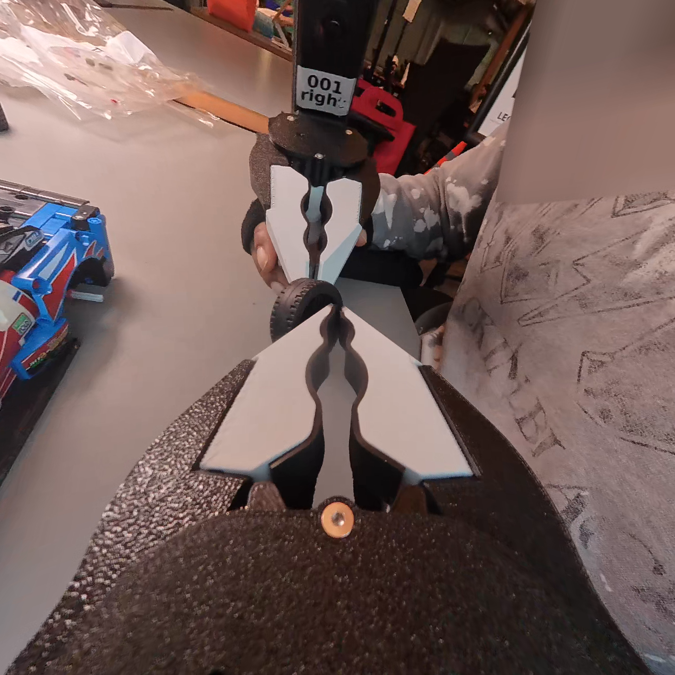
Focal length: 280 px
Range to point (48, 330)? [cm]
around 16 centimeters
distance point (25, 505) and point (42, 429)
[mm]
around 36 millimeters
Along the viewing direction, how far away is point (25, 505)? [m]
around 0.13 meters
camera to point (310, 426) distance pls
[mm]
around 74 millimeters
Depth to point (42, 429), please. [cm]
around 15 centimeters
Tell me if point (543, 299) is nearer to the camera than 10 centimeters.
no
